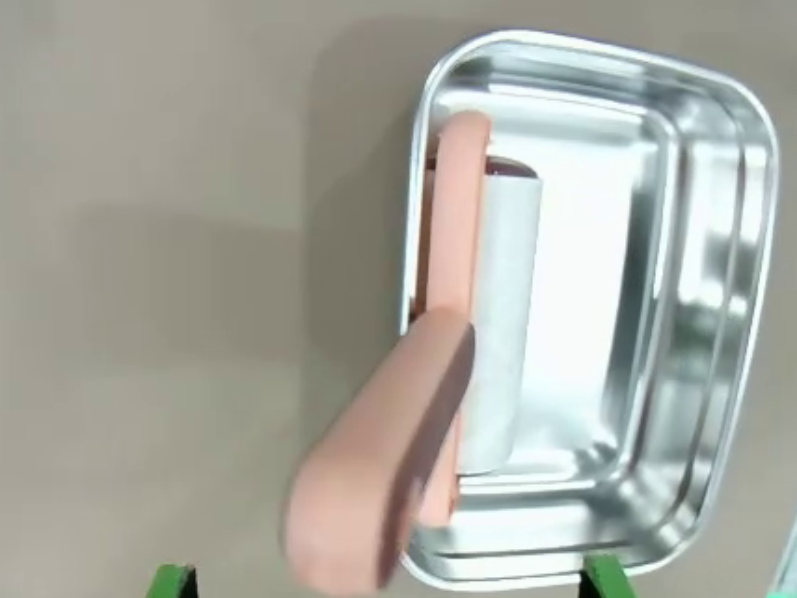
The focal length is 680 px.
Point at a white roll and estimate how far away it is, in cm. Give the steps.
Position in the image: (501, 295)
Edges: (484, 472), (515, 168)
Apparent size = sqrt((515 - 484)**2 + (472 - 168)**2) = 306 px
Physical size ~ 10.1 cm
Distance from the camera = focal length * physical size / apparent size = 680 * 10.1 / 306 = 22.4 cm
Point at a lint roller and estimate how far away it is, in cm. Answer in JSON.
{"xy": [382, 472], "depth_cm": 10.1}
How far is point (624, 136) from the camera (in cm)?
23.8
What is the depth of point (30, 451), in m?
0.250
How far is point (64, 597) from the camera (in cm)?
27.5
